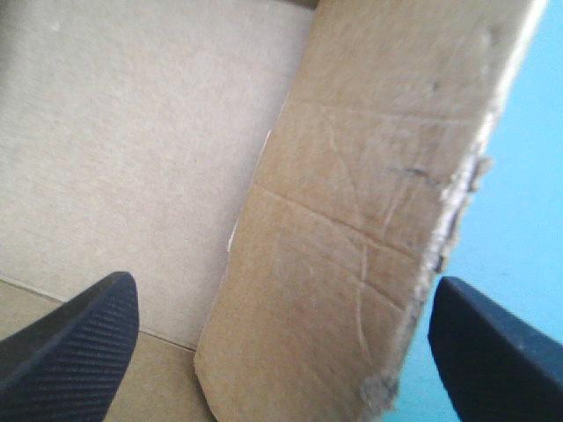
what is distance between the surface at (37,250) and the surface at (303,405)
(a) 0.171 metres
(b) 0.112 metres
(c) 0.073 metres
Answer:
(a) 0.171 metres
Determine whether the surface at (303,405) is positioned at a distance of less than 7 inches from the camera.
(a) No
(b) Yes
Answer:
(b) Yes
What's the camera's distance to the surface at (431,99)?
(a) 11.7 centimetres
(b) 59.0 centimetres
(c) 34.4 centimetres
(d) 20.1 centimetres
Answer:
(a) 11.7 centimetres
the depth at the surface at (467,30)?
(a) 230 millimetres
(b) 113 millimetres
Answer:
(b) 113 millimetres
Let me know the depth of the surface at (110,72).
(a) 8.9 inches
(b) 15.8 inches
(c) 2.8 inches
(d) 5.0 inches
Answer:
(a) 8.9 inches
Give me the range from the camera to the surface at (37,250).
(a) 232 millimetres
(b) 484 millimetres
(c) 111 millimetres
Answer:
(a) 232 millimetres
